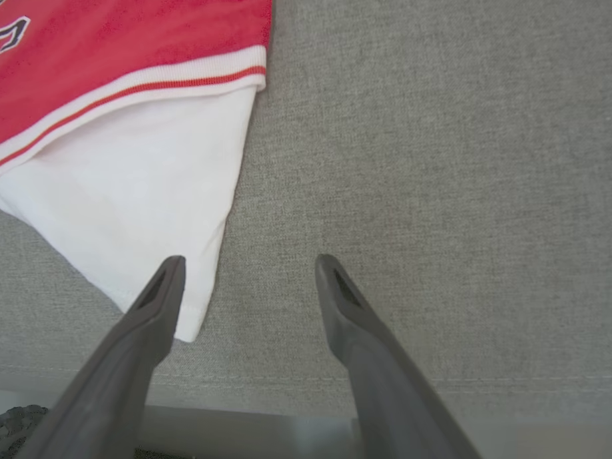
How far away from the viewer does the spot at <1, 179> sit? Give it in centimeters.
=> The camera sees the spot at <1, 179> at a depth of 13.5 centimeters.
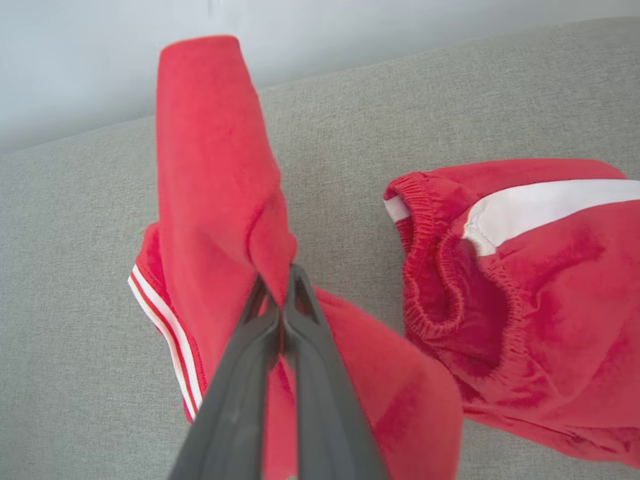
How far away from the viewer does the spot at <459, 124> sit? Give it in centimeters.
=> The camera sees the spot at <459, 124> at a depth of 25.4 centimeters.
